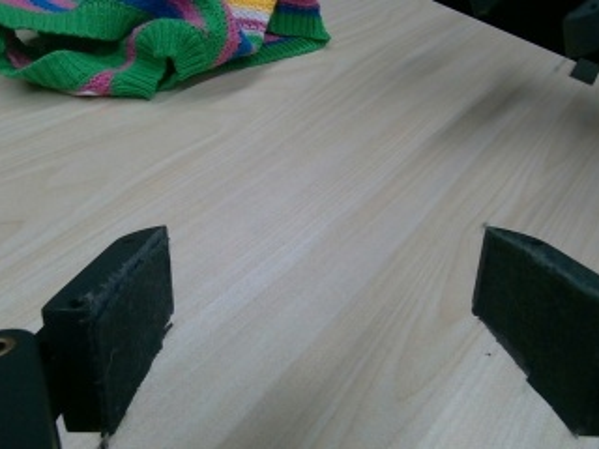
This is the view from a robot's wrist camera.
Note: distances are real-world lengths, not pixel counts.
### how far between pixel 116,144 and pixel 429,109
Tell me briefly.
The distance is about 212 millimetres.

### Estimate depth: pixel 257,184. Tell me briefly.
About 219 millimetres.

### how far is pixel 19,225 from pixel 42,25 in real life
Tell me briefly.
My estimate is 129 millimetres.

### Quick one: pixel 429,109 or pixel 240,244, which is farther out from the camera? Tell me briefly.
The more distant is pixel 429,109.

